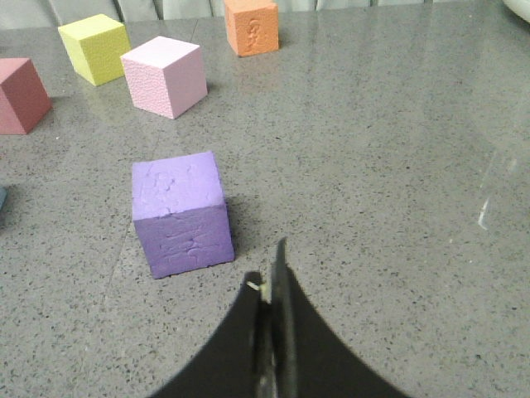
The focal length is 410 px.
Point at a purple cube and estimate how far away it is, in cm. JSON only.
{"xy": [179, 206], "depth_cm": 25.9}
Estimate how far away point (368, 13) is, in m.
0.654
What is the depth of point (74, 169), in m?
0.392
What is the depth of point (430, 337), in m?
0.247
